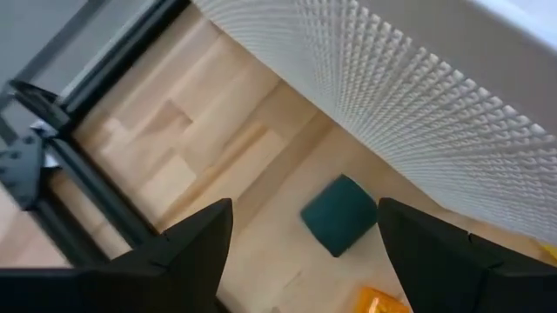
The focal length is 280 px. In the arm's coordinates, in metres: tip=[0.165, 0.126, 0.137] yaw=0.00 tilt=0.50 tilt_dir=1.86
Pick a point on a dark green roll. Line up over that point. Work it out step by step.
Dark green roll: pixel (339, 215)
Where the gripper would land: (316, 201)
Error right in the picture: about 0.017 m
Error up in the picture: about -0.010 m
Picture right, in the arm's axes = (cos(yaw), sin(yaw)) = (cos(0.00), sin(0.00)) = (1.000, 0.000)
Picture up, in the arm's axes = (-sin(yaw), cos(yaw)) = (0.000, 1.000)
Move = error right * picture right + error up * picture up = 0.017 * (1.000, 0.000) + (-0.010) * (0.000, 1.000) = (0.017, -0.010) m
Goal = tip + move = (0.165, 0.126) + (0.017, -0.010) = (0.182, 0.116) m
Distance to move = sqrt(0.017^2 + (-0.010)^2) = 0.01972 m
Lined up before moving (within 0.02 m)? 0.01972 < 0.02, so yes
